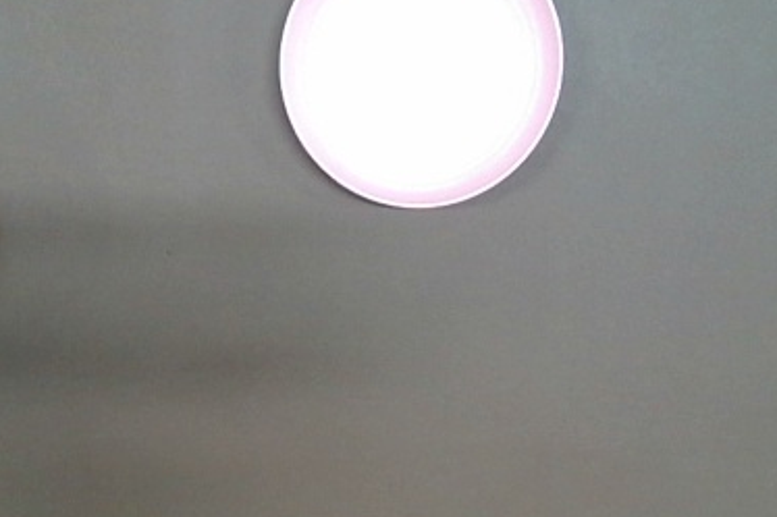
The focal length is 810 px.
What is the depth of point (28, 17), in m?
0.578
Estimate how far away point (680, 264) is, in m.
0.608
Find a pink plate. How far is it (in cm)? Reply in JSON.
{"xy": [422, 59], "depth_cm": 56.7}
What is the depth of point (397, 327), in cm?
62.6
